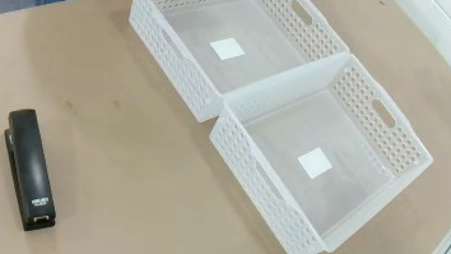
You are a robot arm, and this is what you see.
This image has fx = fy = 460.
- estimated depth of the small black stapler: 42.7 centimetres
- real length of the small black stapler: 11.8 centimetres
